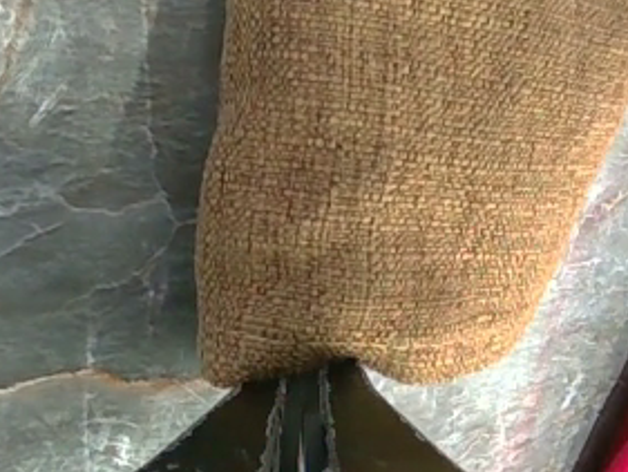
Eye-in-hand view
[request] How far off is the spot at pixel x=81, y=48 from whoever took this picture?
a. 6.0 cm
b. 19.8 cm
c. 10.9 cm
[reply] c.
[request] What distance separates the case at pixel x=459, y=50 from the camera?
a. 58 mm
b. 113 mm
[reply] b.
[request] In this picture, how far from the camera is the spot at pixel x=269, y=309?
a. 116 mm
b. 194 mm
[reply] a.
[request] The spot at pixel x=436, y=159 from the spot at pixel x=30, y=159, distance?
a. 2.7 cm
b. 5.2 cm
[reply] b.
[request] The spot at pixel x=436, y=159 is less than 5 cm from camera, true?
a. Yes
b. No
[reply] b.
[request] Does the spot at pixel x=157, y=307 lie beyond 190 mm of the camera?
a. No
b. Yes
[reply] a.
